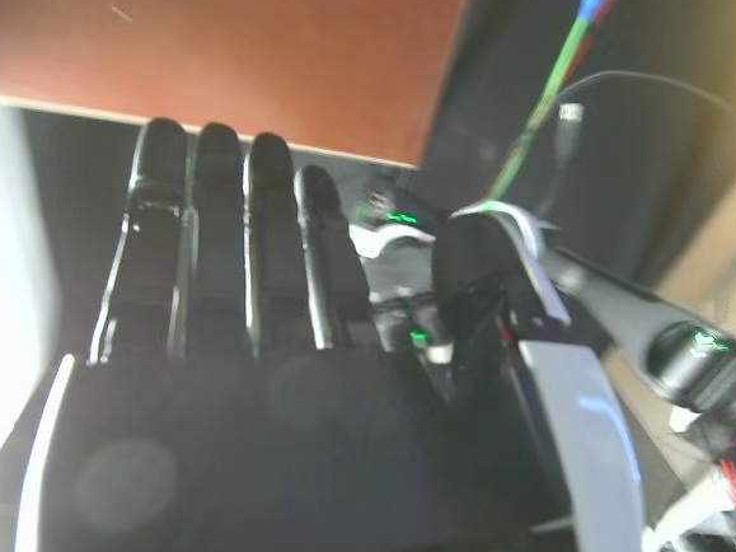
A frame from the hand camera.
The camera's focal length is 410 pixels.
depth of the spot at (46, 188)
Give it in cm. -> around 54.4 cm
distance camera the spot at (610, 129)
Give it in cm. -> around 79.6 cm
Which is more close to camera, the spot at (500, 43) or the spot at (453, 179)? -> the spot at (500, 43)
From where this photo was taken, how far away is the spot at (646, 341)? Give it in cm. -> around 43.2 cm
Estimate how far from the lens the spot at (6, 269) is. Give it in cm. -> around 49.3 cm
